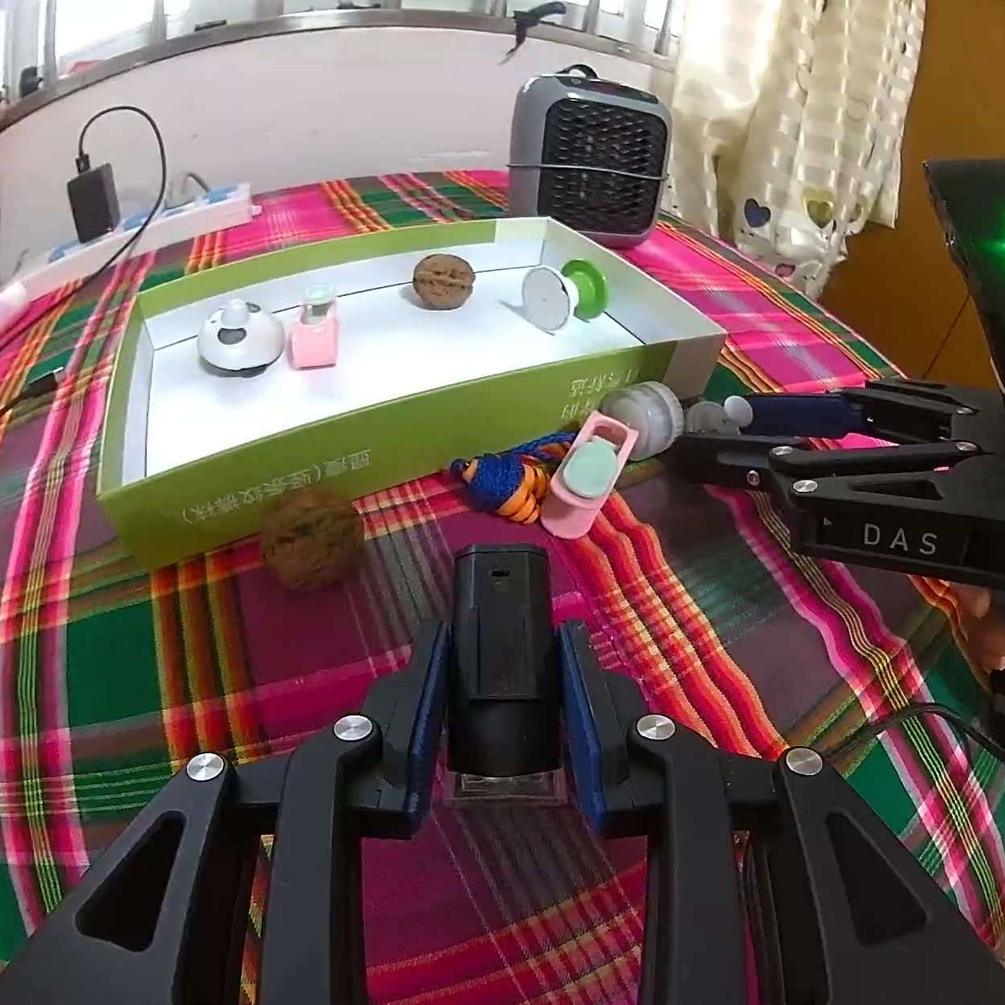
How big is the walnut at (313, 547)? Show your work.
Real span ≈ 2.8 cm
Edge pixels: (301, 487), (322, 588)
Apparent span = √((322 − 301)² + (588 − 487)²) = 103 px
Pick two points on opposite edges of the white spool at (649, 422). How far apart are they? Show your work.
Real span ≈ 2.6 cm
Edge pixels: (626, 387), (666, 448)
Apparent span = √((666 − 626)² + (448 − 387)²) = 73 px
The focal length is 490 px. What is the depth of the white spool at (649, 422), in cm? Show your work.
Distance = focal length × real span ÷ apparent span = 490 × 2.6 ÷ 73 = 17.5 cm
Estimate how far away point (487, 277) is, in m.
0.268
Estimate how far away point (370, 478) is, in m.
0.150
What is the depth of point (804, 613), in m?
0.144
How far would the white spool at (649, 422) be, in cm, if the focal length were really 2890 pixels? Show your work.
Distance = focal length × real span ÷ apparent span = 2890 × 2.6 ÷ 73 = 102.9 cm
